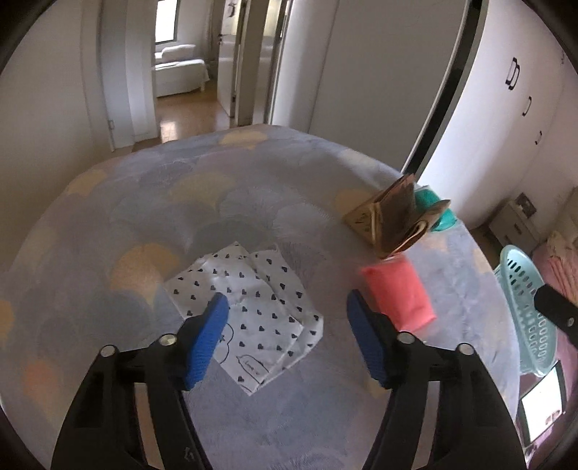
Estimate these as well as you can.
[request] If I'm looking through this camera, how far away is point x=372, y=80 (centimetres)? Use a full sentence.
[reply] Point x=372, y=80 sits 51.9 centimeters from the camera.
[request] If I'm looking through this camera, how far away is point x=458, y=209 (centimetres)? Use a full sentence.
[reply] Point x=458, y=209 sits 90.4 centimeters from the camera.
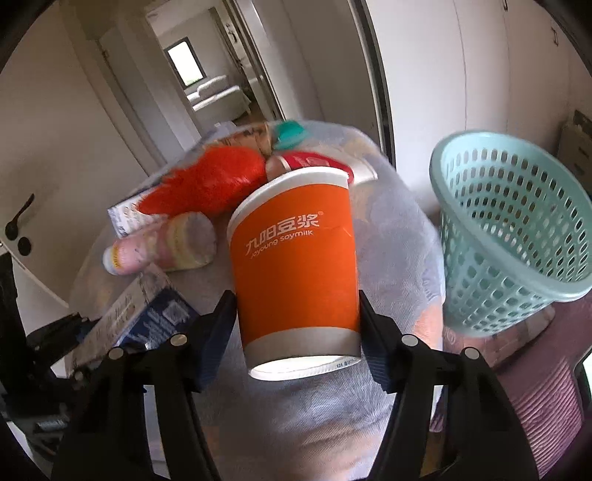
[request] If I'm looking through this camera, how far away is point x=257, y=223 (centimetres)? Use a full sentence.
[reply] Point x=257, y=223 sits 11.8 centimeters from the camera.
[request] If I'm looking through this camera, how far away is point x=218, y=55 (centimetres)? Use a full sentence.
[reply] Point x=218, y=55 sits 334.2 centimeters from the camera.
